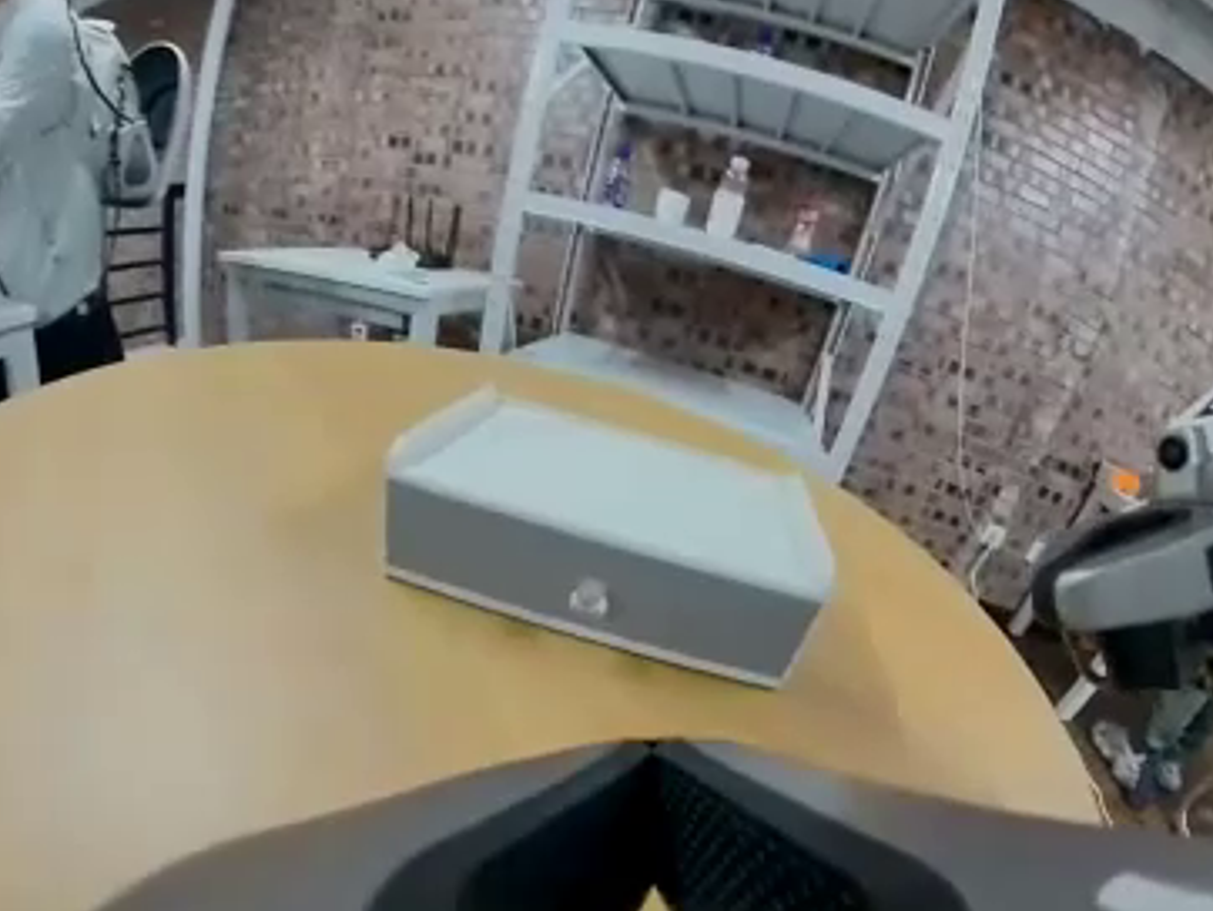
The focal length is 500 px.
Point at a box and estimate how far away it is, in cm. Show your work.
Pixel: (604, 534)
Endpoints: (386, 474), (829, 596)
Span in the image = sqrt((829 - 386)^2 + (596 - 474)^2) = 459 px
Real span: about 24.7 cm
Distance = focal length * real span / span in the image = 500 * 24.7 / 459 = 26.9 cm
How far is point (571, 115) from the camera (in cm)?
172.4
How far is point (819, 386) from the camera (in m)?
1.66
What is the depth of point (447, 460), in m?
0.27
